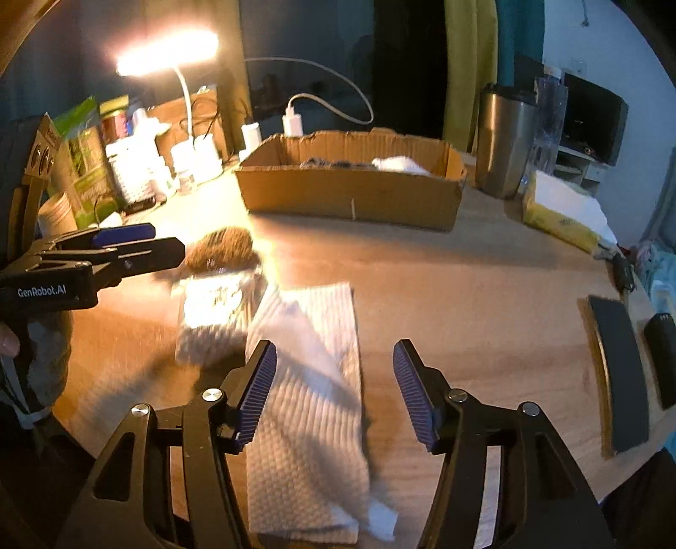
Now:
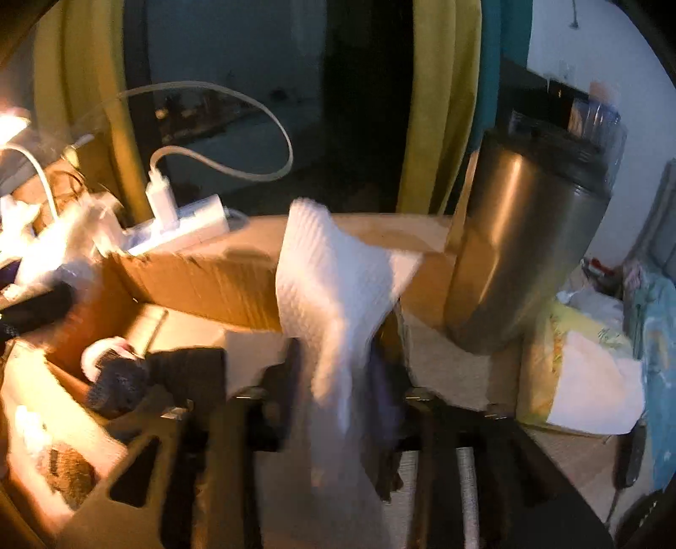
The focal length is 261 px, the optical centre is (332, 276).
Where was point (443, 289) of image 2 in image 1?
[473, 178]
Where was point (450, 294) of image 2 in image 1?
[476, 168]
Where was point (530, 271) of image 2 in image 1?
[506, 140]
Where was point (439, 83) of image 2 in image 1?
[467, 78]
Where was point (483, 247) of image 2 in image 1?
[485, 135]
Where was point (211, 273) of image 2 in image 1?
[360, 142]
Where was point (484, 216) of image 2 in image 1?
[484, 122]
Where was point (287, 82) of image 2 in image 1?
[353, 72]
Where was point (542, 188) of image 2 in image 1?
[501, 104]
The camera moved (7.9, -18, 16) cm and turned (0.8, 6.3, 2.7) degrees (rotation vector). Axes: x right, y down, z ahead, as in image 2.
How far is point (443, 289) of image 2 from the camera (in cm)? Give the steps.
In image 1: (473, 178)
Lens distortion: too large to triangulate
Depth by eye ≈ 23.4 cm
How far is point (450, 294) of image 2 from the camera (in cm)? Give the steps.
In image 1: (476, 168)
Lens distortion: too large to triangulate
Depth by eye ≈ 18.8 cm
